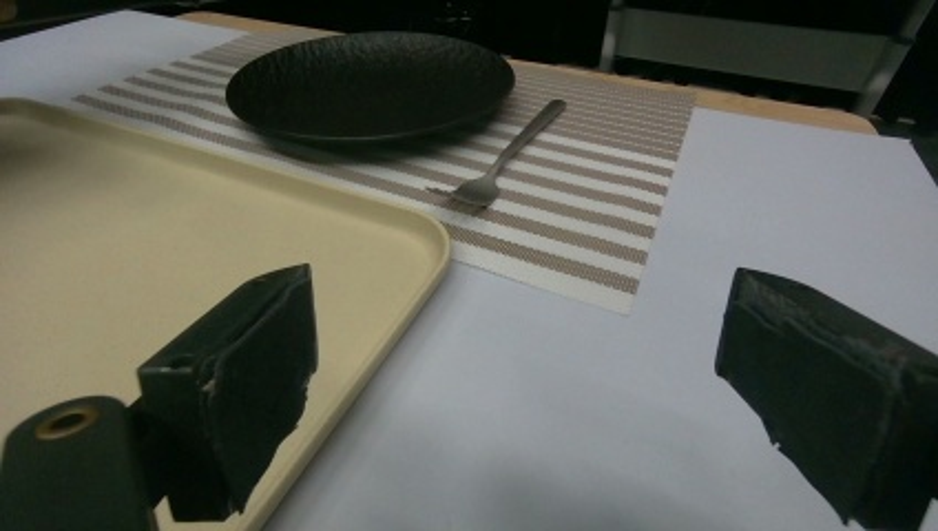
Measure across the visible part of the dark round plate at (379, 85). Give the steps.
Actual size ≈ 20.3 cm
Opposite edges: (228, 86), (512, 86)
Apparent size = 512 - 228 = 284 px
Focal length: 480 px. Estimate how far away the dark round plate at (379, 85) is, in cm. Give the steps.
Distance from the camera = focal length × actual size / apparent size = 480 × 20.3 / 284 = 34.3 cm
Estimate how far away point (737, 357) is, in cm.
8.4
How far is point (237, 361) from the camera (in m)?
0.065
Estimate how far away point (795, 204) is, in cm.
27.3
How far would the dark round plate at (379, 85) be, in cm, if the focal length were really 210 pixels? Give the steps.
Distance from the camera = focal length × actual size / apparent size = 210 × 20.3 / 284 = 15.0 cm
